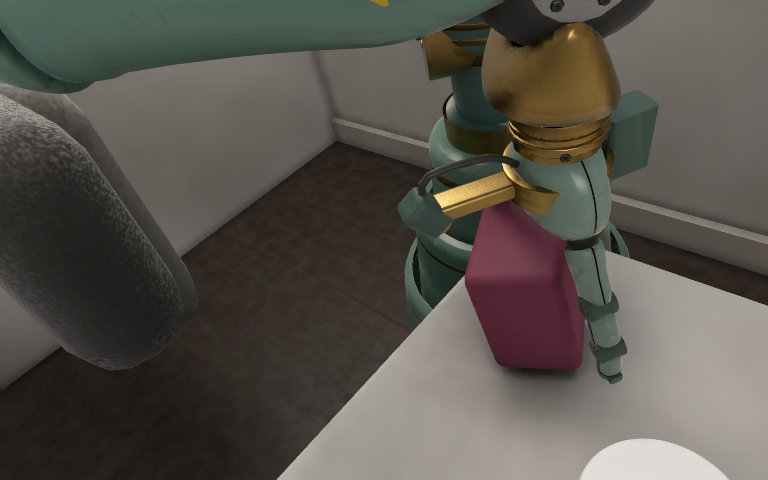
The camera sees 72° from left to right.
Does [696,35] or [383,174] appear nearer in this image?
[696,35]

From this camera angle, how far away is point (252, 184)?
6.051 feet

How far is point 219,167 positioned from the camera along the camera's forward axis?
1728 mm

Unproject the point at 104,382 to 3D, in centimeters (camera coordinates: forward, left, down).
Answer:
(139.7, 73.2, 37.3)

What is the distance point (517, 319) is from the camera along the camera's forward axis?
282mm

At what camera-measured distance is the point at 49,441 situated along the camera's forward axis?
50.93 inches

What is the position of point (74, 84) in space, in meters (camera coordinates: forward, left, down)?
(0.195, 0.113, -0.057)

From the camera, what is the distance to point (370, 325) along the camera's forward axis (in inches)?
52.80

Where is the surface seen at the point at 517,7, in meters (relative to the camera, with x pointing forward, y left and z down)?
(0.147, -0.037, -0.064)

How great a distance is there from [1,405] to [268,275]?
2.528ft

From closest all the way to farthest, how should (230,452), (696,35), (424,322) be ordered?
(424,322), (696,35), (230,452)

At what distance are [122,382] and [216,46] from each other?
1.433 metres

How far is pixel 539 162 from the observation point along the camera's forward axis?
20.1 centimetres

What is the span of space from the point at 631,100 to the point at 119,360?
1.886ft

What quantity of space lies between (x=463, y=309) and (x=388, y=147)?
5.069ft

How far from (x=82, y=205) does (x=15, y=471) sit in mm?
1111

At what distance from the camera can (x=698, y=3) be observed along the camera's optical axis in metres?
0.978

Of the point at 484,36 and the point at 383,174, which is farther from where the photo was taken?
the point at 383,174

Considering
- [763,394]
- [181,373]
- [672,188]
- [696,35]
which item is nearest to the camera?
[763,394]

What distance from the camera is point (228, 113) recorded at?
1.688 m

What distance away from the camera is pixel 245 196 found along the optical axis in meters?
1.839

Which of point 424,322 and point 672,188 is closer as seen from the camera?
point 424,322

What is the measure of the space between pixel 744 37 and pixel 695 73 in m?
0.106
